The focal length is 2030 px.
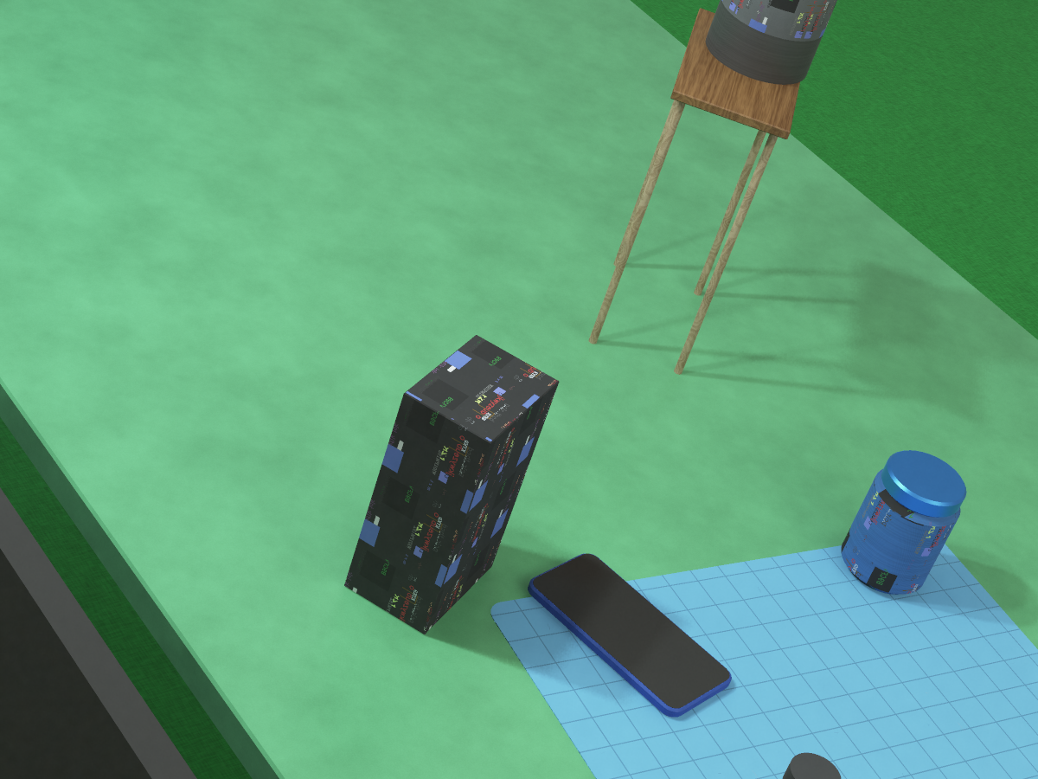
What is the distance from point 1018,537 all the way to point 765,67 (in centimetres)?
44.0

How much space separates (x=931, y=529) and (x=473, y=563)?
0.359 m

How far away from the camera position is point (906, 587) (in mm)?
1559

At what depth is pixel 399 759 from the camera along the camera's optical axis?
129.0cm

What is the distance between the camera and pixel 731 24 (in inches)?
63.96

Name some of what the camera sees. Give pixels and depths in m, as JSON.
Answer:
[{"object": "phone", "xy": [630, 634], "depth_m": 1.433}, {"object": "box", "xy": [449, 481], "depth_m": 1.319}]

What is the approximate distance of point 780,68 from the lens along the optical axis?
1629mm

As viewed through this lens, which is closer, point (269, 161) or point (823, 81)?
point (269, 161)

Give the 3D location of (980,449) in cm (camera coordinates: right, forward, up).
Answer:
(40.2, 177.0, -5.2)

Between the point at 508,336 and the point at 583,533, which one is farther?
the point at 508,336

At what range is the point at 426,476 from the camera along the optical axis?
1326 millimetres

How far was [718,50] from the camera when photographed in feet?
5.385

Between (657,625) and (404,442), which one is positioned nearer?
(404,442)

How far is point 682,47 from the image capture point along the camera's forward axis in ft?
7.403

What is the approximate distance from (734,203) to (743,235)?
6.74 inches

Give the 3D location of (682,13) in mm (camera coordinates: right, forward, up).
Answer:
(311, 3852, 712)

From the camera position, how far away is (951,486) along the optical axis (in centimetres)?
153.5

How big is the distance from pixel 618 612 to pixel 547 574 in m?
0.058
